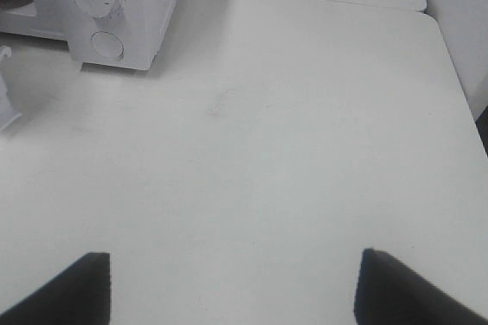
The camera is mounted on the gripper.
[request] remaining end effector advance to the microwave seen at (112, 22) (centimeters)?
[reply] 39.2 centimeters.
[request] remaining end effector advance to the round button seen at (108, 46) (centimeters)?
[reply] 40.8 centimeters.
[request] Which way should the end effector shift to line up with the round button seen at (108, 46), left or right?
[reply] Left.
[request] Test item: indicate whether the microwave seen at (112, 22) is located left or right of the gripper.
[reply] Left.
